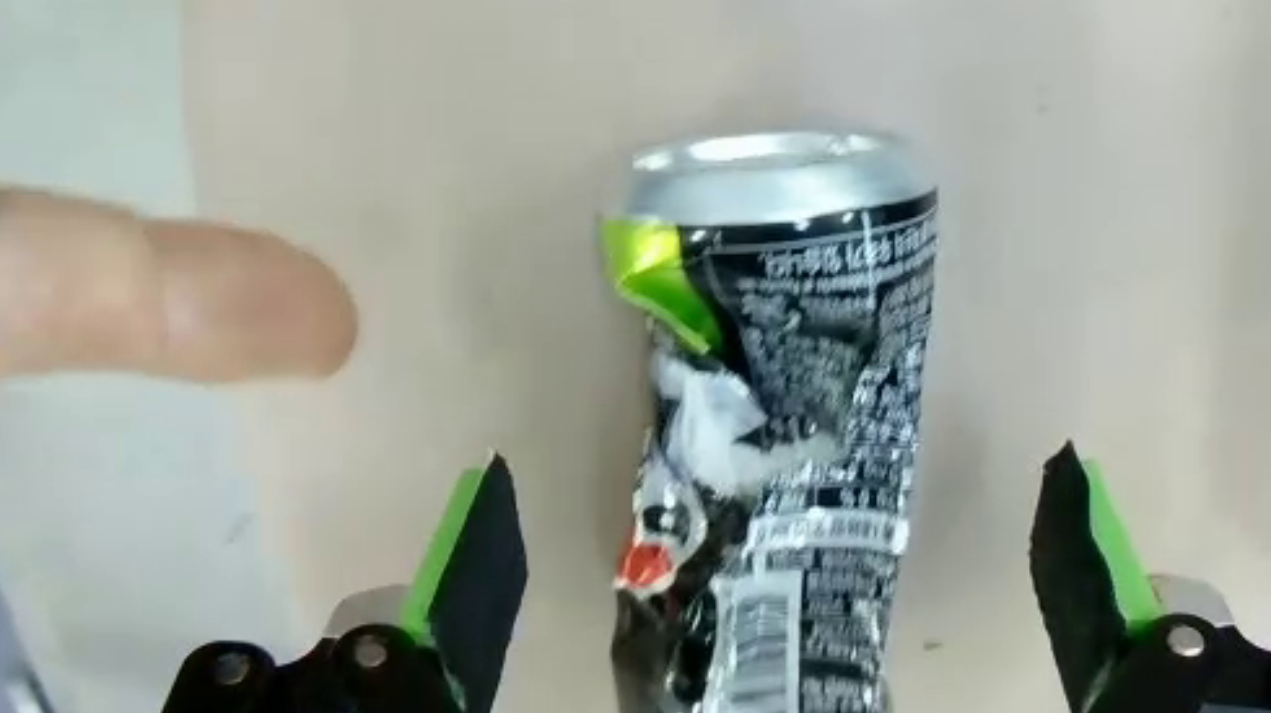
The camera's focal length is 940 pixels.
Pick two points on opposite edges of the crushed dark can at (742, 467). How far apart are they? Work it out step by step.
Real span ≈ 4.2 cm
Opposite edges: (641, 467), (914, 467)
Span in the image = 914 − 641 = 273 px
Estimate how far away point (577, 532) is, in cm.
18.0
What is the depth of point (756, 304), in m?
0.12
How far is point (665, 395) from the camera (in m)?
0.14
